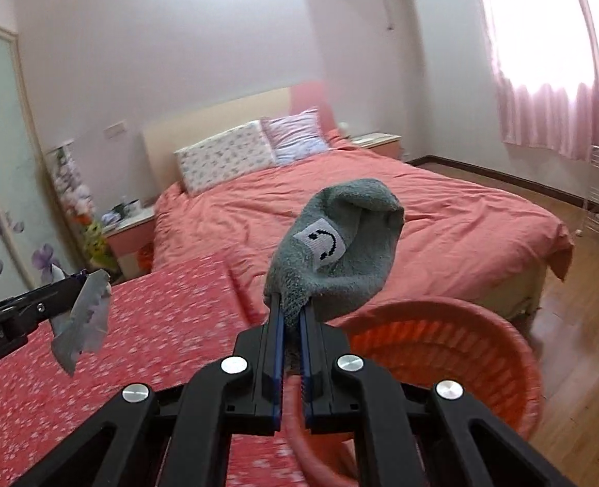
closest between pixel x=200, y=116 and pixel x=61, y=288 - Pixel x=61, y=288.
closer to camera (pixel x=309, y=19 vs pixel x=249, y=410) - Pixel x=249, y=410.
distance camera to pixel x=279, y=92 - 8 feet.
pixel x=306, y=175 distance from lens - 6 feet.
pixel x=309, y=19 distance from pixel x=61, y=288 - 9 feet.
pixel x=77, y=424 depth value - 1 foot.
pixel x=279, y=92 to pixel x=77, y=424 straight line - 8 feet.
